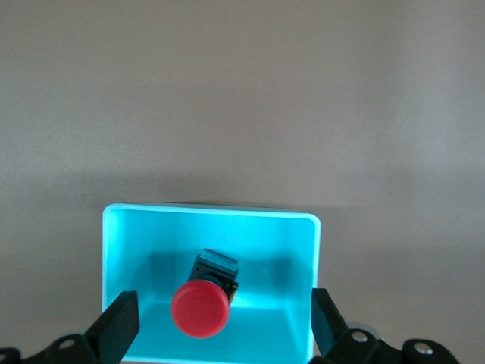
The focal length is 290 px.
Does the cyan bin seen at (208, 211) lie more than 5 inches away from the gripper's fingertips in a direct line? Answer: no
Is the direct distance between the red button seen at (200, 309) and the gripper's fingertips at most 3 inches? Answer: yes
